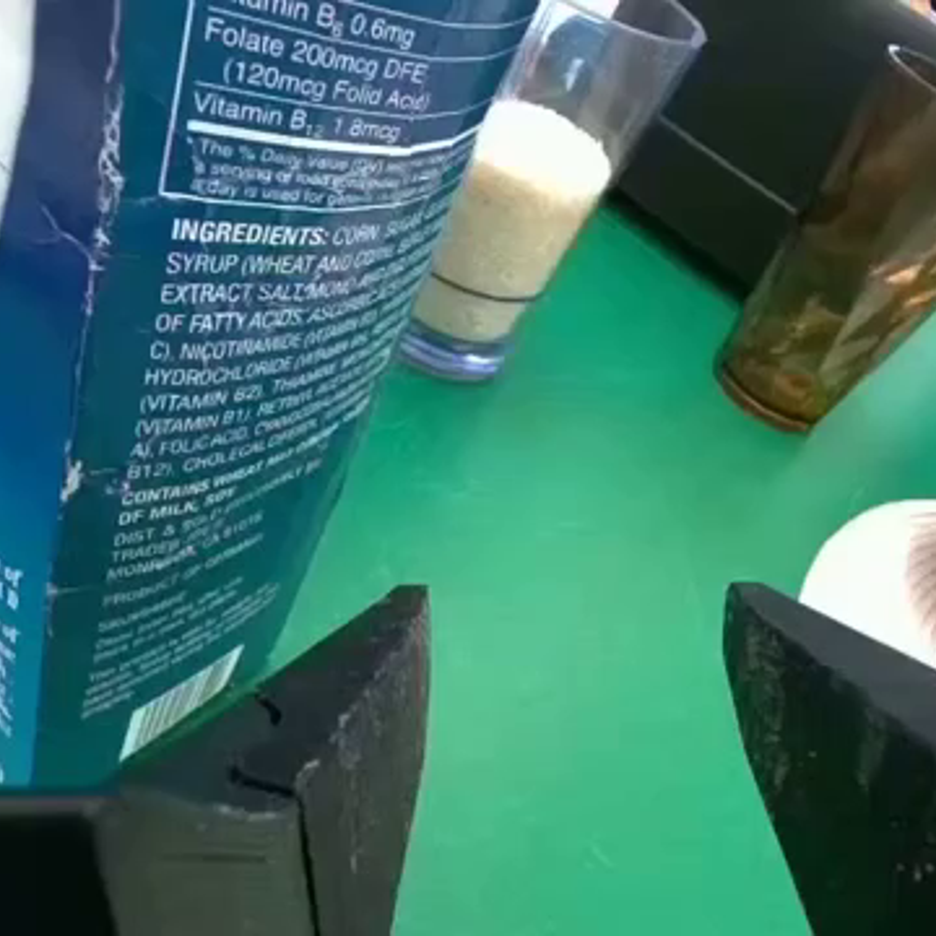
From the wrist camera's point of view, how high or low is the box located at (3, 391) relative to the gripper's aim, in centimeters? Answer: up by 2.7
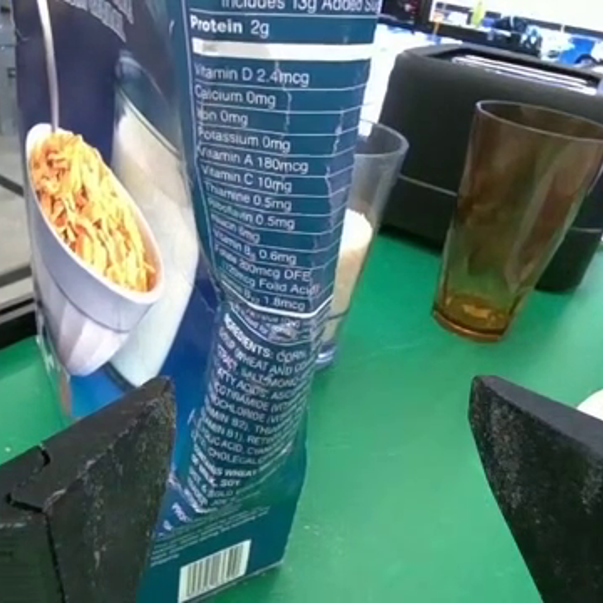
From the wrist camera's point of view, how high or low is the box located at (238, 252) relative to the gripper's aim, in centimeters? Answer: up by 2.5
